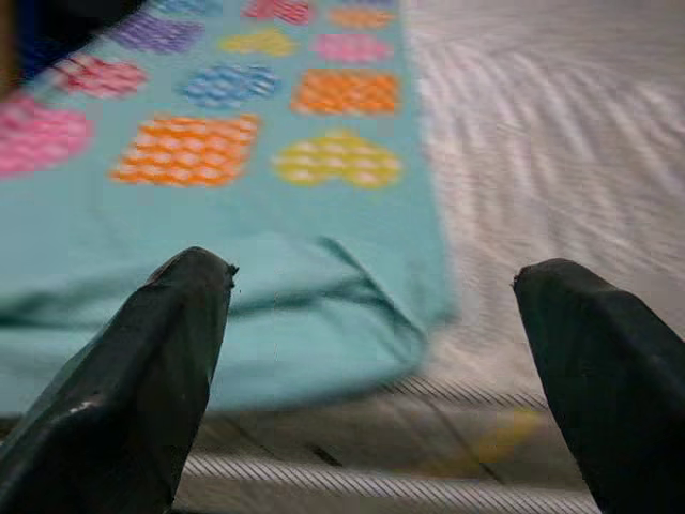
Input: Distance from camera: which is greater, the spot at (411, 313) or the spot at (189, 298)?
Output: The spot at (411, 313), by depth.
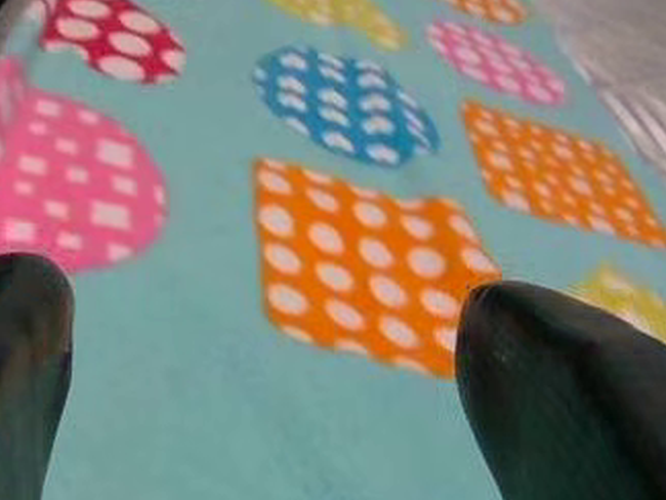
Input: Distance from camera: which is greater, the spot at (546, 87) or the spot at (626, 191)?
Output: The spot at (546, 87), by depth.
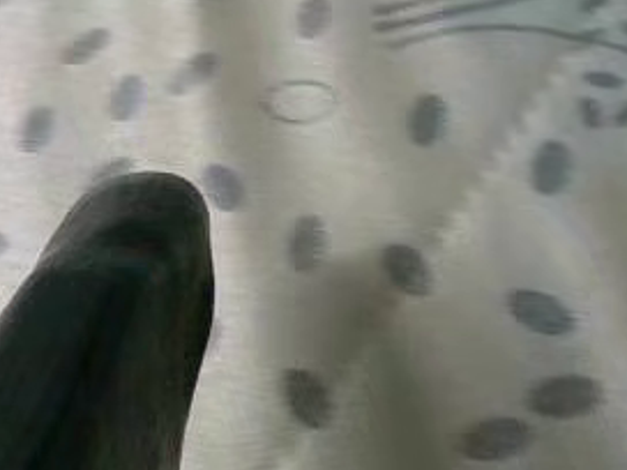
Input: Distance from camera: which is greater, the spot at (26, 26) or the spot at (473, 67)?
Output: The spot at (26, 26), by depth.
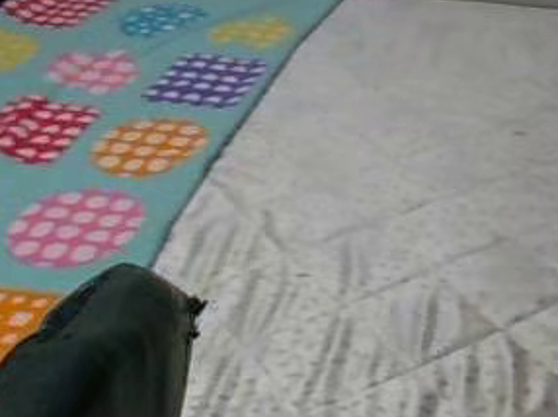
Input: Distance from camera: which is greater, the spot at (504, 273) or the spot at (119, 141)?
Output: The spot at (119, 141), by depth.
